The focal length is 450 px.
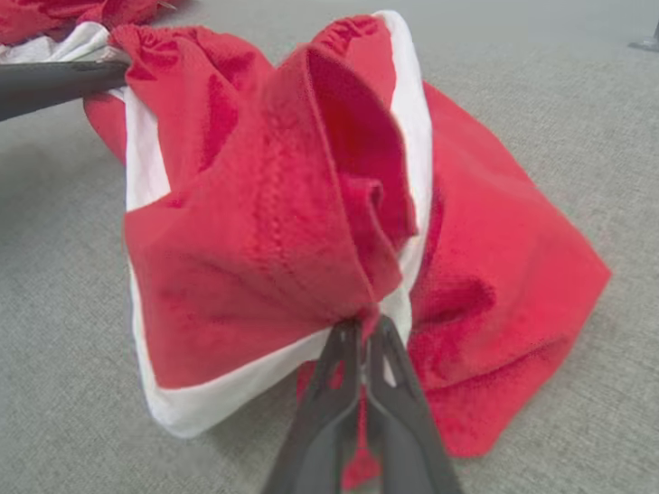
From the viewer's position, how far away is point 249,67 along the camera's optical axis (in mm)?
226

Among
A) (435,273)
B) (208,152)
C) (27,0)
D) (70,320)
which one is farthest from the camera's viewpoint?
(27,0)

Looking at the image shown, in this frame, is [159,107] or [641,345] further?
[159,107]

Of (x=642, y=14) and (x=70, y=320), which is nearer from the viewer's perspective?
(x=70, y=320)

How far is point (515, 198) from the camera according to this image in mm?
127

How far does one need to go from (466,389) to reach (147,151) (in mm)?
171

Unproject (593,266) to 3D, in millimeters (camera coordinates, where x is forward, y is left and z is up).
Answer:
(124, -76, -6)

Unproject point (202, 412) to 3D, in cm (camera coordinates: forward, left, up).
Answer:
(11.0, 3.2, -4.2)

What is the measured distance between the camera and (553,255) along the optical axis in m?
0.12

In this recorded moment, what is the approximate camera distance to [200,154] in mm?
174

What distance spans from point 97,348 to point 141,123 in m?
0.11

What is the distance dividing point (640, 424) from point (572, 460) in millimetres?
23

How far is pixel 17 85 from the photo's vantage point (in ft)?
0.72

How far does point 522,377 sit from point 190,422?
9.3 centimetres

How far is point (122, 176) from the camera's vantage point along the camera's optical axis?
0.26 meters

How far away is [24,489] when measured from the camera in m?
0.15

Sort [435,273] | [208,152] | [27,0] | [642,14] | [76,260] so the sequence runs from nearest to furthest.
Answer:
[435,273], [208,152], [76,260], [27,0], [642,14]

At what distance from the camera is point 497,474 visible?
0.12 m

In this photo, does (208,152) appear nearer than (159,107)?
Yes

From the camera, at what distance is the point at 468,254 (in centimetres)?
11.6

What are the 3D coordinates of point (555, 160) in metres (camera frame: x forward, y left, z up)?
(0.205, -0.105, 0.040)

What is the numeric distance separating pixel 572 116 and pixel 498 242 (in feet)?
0.50

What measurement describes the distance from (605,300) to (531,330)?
53 millimetres
